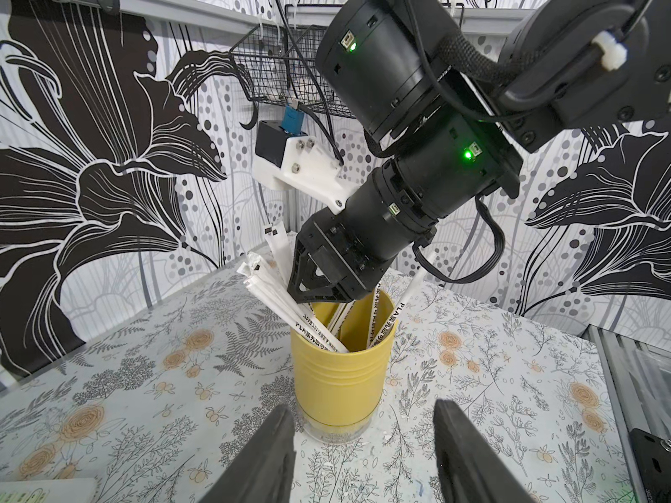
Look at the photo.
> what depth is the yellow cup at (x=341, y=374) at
~26.5 centimeters
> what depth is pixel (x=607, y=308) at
~49.3 centimeters
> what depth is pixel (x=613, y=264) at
~46.2 centimeters
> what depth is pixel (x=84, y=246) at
~45.0 centimeters
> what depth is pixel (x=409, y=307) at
~54.5 centimeters
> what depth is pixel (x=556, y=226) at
~48.9 centimeters
